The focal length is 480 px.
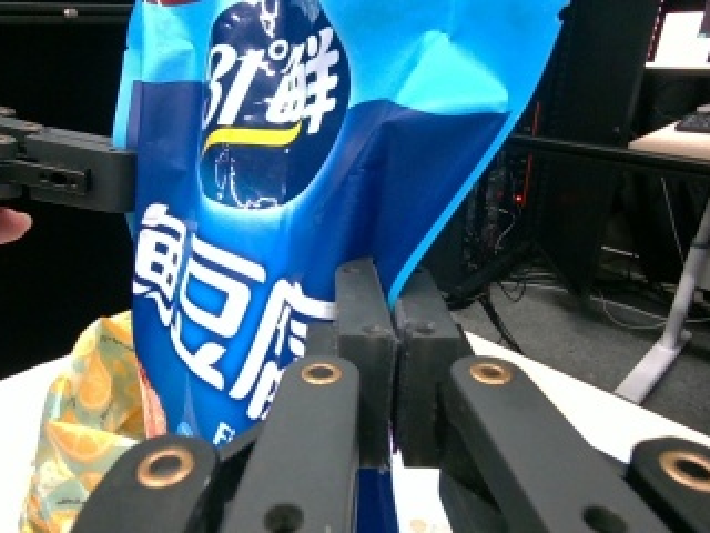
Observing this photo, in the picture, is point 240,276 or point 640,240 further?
point 640,240

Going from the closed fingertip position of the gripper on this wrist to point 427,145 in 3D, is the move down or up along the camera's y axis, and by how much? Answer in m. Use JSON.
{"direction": "up", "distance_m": 0.029}

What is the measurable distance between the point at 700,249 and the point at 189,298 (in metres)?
1.67

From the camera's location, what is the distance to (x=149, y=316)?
18.3cm

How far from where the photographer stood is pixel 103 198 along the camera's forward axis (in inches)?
6.61

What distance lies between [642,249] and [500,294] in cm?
56.4

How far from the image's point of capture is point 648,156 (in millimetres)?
991

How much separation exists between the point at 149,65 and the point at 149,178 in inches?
1.52

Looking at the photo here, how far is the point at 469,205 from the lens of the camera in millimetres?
1752

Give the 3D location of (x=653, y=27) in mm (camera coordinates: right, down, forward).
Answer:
(781, -626, 1284)

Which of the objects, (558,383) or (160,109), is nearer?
(160,109)

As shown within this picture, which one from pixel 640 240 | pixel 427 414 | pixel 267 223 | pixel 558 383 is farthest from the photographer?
pixel 640 240

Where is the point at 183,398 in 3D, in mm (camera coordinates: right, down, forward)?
(-62, 48, 171)

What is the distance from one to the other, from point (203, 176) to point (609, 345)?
1800 mm

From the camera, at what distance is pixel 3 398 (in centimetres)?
48.5

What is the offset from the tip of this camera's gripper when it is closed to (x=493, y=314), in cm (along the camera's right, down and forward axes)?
(51.5, 17.3, 172.4)

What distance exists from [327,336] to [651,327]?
197.4cm

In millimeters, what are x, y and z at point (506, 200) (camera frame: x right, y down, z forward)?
(638, -276, 2057)

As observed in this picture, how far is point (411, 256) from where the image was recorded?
95mm

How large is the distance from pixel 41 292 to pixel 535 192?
1821 mm

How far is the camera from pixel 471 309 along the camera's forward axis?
6.189ft

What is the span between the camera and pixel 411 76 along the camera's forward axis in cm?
9.1

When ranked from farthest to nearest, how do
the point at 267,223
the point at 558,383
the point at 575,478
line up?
1. the point at 558,383
2. the point at 267,223
3. the point at 575,478

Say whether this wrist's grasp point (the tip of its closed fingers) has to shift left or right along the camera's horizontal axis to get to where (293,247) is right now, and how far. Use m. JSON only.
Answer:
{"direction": "left", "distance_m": 0.019}

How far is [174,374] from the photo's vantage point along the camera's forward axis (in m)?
0.17

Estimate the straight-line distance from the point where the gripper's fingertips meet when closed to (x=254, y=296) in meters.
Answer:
0.04
